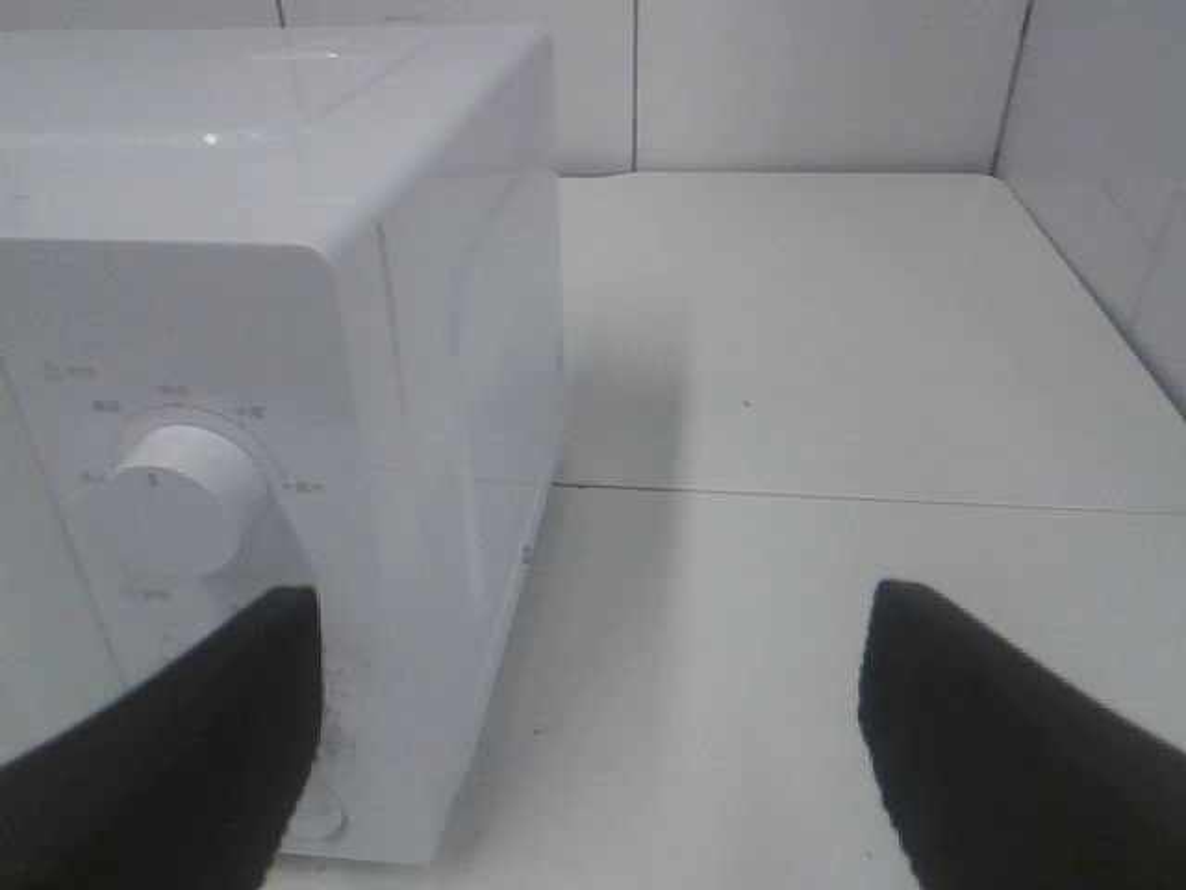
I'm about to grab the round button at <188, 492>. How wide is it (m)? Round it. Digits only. 0.03
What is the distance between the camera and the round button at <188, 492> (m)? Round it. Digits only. 0.23
